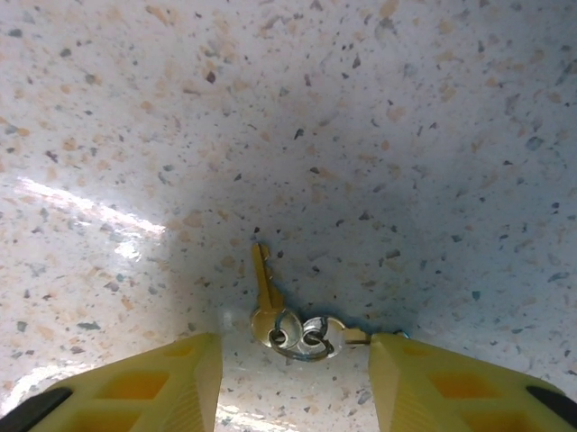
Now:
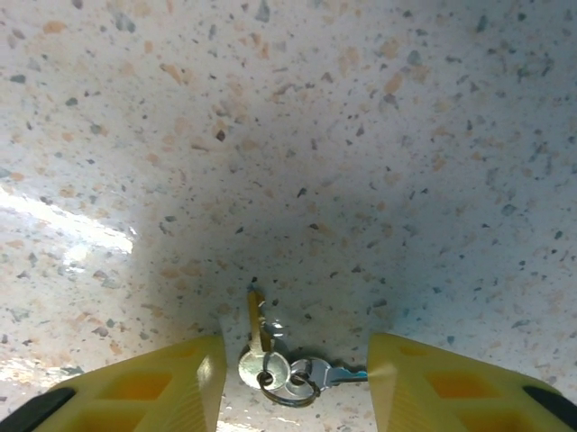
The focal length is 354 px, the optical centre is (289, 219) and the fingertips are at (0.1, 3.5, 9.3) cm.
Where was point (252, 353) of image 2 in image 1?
[261, 310]
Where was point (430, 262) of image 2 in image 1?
[446, 206]
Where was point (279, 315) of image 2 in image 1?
[286, 268]
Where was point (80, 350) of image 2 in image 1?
[94, 306]
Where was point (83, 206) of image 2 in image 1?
[85, 159]
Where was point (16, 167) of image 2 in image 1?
[22, 123]
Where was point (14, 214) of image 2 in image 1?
[24, 170]
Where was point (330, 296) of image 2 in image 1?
[338, 247]
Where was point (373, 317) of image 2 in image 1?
[387, 269]
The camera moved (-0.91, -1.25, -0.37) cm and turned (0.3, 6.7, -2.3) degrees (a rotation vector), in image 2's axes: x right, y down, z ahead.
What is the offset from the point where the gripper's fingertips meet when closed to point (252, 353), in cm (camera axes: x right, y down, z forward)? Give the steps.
Same point in image 1: (261, 310)
Lens distortion: small
With the camera's turn undone = (261, 310) rotated by (-0.3, -6.7, 2.3) degrees = (215, 311)
Parallax in y = 311 - 353 = -42 px
Pixels from centre = 311 - 219 = 92 px
Depth = (focal length * move down - pixels from centre * move ahead) / parallax = (354 * (-1.25) - 92 * (-0.37)) / (-42) = (-442.5 - (-34.04)) / (-42) = -408.46 / (-42) = 9.7 cm
Right of the camera = (x - centre x) * depth / focal length = (252 - 289) * 9.7 / 354 = -1.0 cm
Down from the camera = (y - centre y) * depth / focal length = (353 - 219) * 9.7 / 354 = 3.7 cm
Offset = (right, down, depth) - fingertips = (-1.0, 3.7, 9.7) - (0.1, 3.5, 9.3) = (-1.1, 0.2, 0.4) cm
Is that point where the fingertips would close? yes
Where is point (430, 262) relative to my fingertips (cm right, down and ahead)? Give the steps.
Same point in image 1: (446, 206)
Lens distortion: small
With the camera's turn undone = (446, 206) rotated by (-0.3, -6.7, 2.3) degrees = (399, 214)
Parallax in y = 214 - 262 = -48 px
Pixels from centre = 214 - 219 = -5 px
Depth = (focal length * move down - pixels from centre * move ahead) / parallax = (354 * (-1.25) - (-5) * (-0.37)) / (-48) = (-442.5 - 1.85) / (-48) = -444.35 / (-48) = 9.3 cm
Right of the camera = (x - centre x) * depth / focal length = (430 - 289) * 9.3 / 354 = 3.7 cm
Down from the camera = (y - centre y) * depth / focal length = (262 - 219) * 9.3 / 354 = 1.1 cm
Offset = (right, down, depth) - fingertips = (3.7, 1.1, 9.3) - (0.1, 3.5, 9.3) = (3.6, -2.4, 0.0) cm
Is that point where the fingertips would close? no
